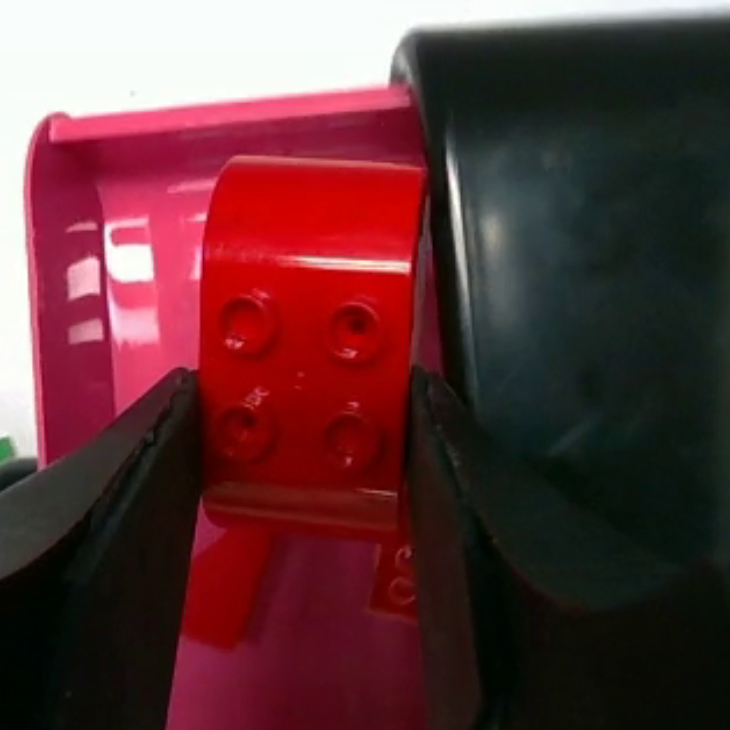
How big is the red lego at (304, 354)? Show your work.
True size: about 5.7 cm
Edge pixels: (292, 527), (319, 161)
Size in the image = sqrt((319 - 292)^2 + (527 - 161)^2) = 367 px
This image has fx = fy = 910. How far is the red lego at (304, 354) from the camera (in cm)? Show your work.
Depth = focal length * true size / size in the image = 910 * 5.7 / 367 = 14.1 cm
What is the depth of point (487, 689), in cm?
7.1
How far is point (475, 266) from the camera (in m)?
0.162
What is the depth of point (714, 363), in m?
0.163
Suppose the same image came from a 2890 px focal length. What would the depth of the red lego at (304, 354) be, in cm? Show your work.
Depth = focal length * true size / size in the image = 2890 * 5.7 / 367 = 44.9 cm
